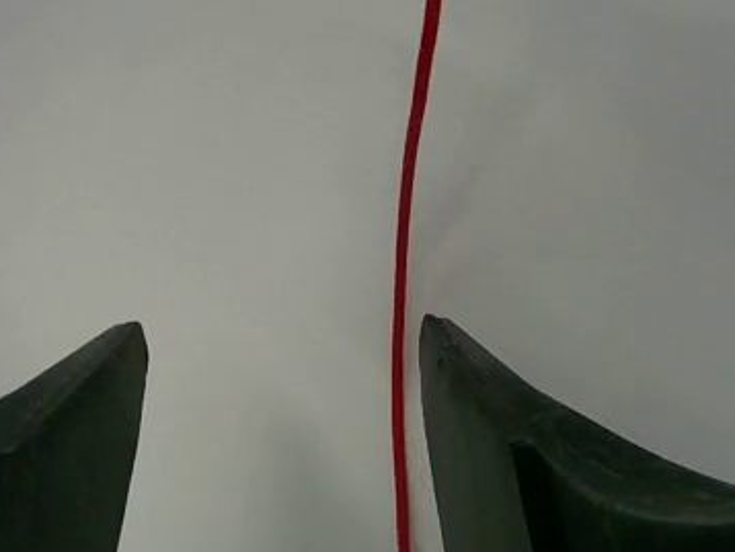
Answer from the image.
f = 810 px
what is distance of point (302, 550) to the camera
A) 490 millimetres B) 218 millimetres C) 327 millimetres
B
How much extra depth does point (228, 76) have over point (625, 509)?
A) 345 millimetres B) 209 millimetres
B
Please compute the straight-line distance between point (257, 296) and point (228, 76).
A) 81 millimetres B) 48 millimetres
A
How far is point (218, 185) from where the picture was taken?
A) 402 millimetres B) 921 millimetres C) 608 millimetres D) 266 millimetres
D
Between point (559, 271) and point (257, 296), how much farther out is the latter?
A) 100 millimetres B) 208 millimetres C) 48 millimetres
C
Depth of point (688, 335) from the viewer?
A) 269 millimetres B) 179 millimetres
B
